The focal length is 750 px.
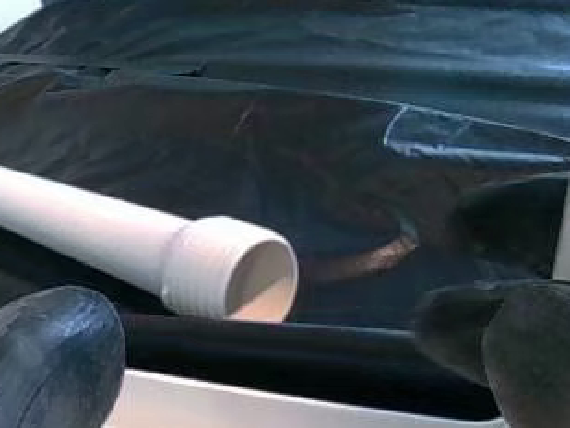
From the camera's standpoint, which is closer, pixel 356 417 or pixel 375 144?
pixel 356 417

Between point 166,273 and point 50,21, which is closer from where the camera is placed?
point 166,273

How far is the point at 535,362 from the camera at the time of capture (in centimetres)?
8.9

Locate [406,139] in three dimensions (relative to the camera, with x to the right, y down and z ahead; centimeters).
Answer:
(7.5, -4.6, 47.8)

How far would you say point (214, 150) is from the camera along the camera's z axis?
514 millimetres

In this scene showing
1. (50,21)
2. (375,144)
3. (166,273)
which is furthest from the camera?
(50,21)

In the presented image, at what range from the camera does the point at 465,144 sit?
0.460m

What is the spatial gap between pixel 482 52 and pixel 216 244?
1.070ft

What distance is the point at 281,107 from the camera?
0.538 m

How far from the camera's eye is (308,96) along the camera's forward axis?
21.43 inches

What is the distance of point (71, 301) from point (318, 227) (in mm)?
328

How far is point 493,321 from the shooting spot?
0.336 feet

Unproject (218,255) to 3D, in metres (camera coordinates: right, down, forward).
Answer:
(-0.029, 0.018, 0.312)

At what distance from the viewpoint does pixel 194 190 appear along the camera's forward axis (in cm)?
47.8

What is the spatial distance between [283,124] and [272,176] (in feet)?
0.201

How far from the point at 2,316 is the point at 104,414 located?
20 mm

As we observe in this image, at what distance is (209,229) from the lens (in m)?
0.327

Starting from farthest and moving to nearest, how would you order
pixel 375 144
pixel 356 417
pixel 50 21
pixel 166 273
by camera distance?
pixel 50 21 → pixel 375 144 → pixel 166 273 → pixel 356 417

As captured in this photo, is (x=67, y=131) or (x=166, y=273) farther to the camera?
(x=67, y=131)

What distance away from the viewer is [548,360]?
8.6cm

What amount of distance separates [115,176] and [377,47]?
235 millimetres

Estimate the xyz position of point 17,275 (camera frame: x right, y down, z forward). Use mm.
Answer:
(-157, 36, 425)

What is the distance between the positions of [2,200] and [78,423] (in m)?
0.386
